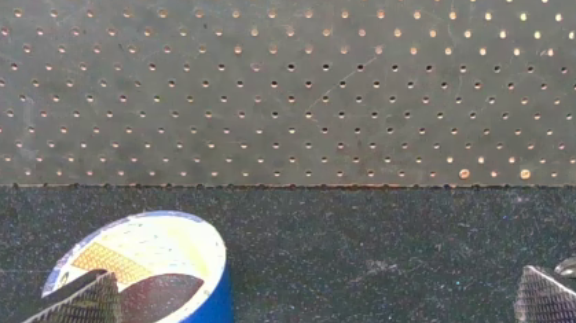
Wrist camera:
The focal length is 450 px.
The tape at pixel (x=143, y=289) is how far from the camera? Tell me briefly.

Close to 29.6 centimetres.

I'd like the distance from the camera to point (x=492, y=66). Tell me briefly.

Somewhere near 32.6 centimetres.

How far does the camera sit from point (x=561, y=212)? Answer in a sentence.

Point (x=561, y=212) sits about 34.1 centimetres away.

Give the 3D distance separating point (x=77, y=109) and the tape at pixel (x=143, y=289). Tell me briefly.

15.6 centimetres

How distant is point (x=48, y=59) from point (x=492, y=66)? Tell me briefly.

Around 33.3 centimetres.

